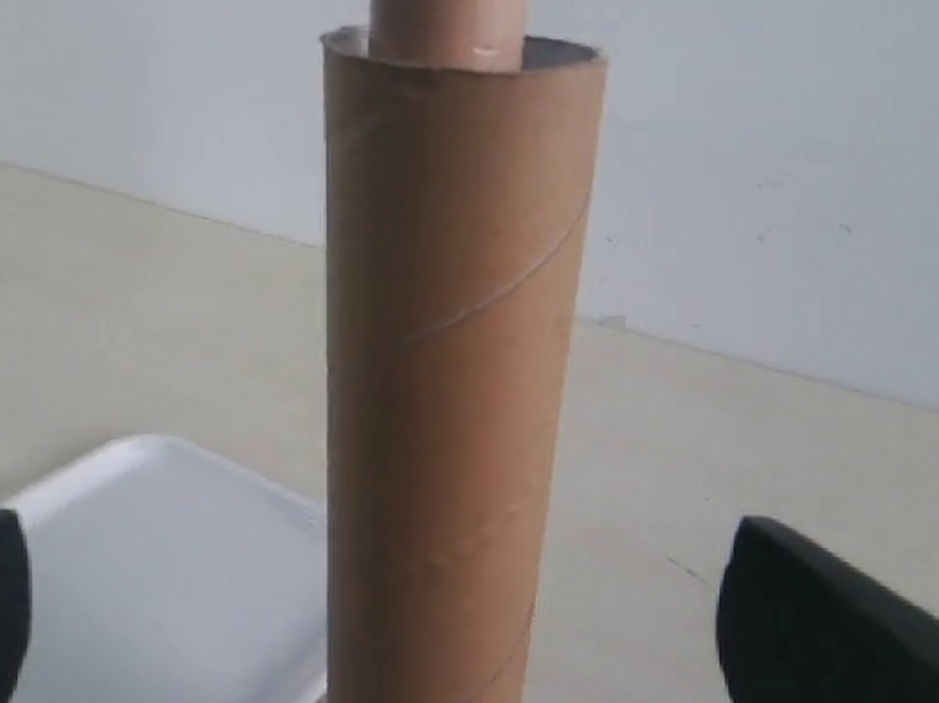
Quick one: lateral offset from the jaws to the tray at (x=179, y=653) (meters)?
0.083 meters to the left
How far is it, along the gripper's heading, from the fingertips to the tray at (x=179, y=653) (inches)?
7.7 inches
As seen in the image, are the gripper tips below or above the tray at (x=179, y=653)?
above
